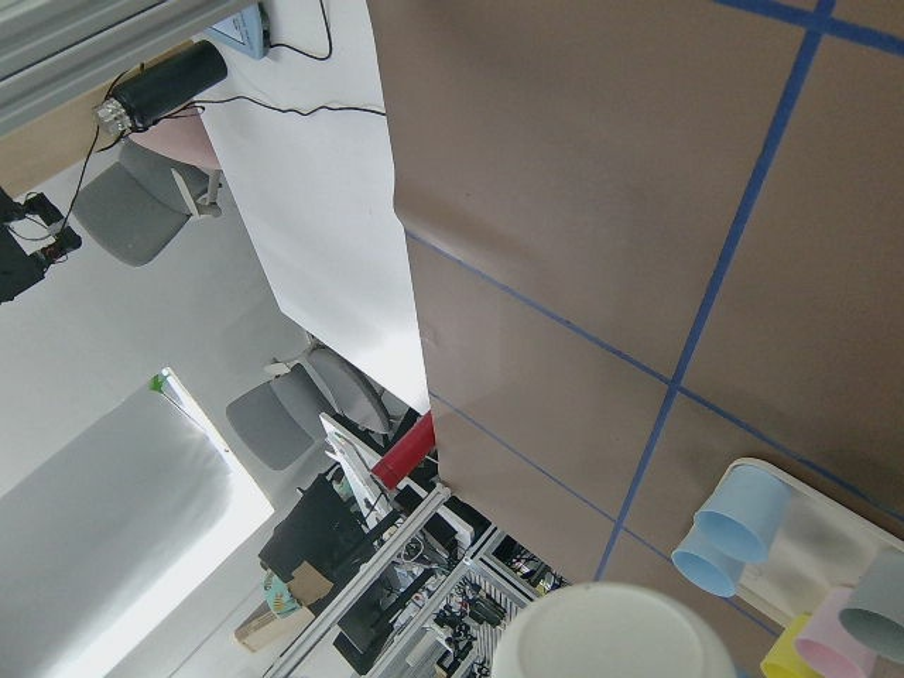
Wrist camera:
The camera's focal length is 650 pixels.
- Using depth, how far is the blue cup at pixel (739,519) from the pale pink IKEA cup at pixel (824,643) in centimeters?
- 18.9 cm or so.
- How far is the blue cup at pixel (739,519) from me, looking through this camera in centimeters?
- Looks like 64.3 cm.
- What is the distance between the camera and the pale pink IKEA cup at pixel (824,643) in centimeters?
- Roughly 68.8 cm from the viewpoint.
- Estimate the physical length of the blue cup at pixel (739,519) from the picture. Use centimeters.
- Roughly 9.7 cm.
